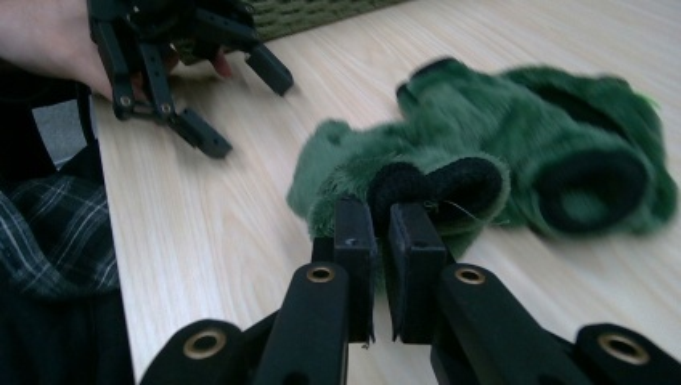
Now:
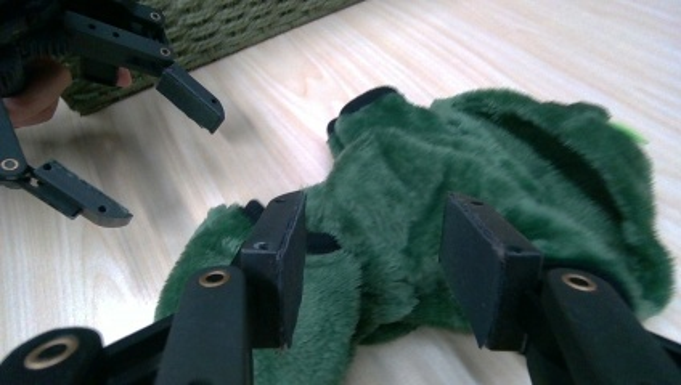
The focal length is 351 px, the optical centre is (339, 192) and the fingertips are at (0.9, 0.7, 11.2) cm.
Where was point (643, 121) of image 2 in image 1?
[652, 97]
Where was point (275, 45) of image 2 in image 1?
[344, 26]
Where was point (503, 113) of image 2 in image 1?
[541, 83]
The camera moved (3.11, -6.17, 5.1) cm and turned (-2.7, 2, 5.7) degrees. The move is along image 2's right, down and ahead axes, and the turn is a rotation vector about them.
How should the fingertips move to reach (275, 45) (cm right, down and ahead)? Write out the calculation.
Same point in image 1: (344, 26)
Lens distortion: small
Without the rotation = (344, 26) rotated by (2.7, -2, -5.7) degrees = (314, 6)
Parallax in x = 314 - 275 = 39 px
Pixels from centre = 314 - 339 = -25 px
Depth = (focal length * move right - pixels from centre * move ahead) / parallax = (351 * 3.11 - (-25) * 5.1) / 39 = (1091.61 - (-127.5)) / 39 = 1219.11 / 39 = 31.3 cm
Right of the camera = (x - centre x) * depth / focal length = (275 - 339) * 31.3 / 351 = -5.7 cm
Down from the camera = (y - centre y) * depth / focal length = (45 - 192) * 31.3 / 351 = -13.1 cm
From the fingertips = (right, down, depth) - fingertips = (-5.7, -13.1, 31.3) - (0.9, 0.7, 11.2) = (-6.6, -13.8, 20.1) cm
Between the fingers? no
